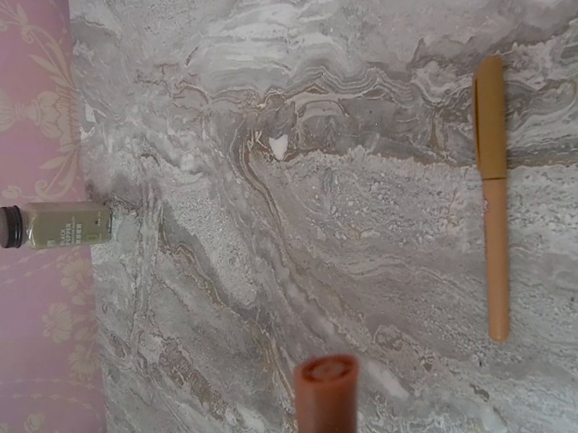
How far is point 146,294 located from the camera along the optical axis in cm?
50.5

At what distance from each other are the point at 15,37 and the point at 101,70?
0.17 metres

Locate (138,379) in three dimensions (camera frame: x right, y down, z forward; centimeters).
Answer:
(-17.4, 18.0, 53.0)

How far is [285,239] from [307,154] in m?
0.07

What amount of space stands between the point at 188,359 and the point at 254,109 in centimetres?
24.7

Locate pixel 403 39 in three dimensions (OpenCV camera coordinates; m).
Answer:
(0.071, -0.101, 0.260)

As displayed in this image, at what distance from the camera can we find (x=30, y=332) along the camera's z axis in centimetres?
61.9

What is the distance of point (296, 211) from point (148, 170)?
0.747ft

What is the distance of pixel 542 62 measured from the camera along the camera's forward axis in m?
0.20

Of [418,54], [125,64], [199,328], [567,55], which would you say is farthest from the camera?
[125,64]

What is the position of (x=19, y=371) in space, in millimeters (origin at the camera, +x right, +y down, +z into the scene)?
(-349, 191, 606)

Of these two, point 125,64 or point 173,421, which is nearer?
point 173,421

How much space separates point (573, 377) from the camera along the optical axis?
0.20 m

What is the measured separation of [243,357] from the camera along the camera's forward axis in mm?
386

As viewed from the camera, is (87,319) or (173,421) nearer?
(173,421)

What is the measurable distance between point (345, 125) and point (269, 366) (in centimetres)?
19.5

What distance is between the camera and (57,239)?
0.52m

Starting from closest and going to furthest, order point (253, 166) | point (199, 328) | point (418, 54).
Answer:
point (418, 54) → point (253, 166) → point (199, 328)

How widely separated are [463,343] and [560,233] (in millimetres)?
79

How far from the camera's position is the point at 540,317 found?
0.689 ft

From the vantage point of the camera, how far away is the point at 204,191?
0.42 m

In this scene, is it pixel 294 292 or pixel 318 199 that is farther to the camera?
pixel 294 292

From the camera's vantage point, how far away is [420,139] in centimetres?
25.4
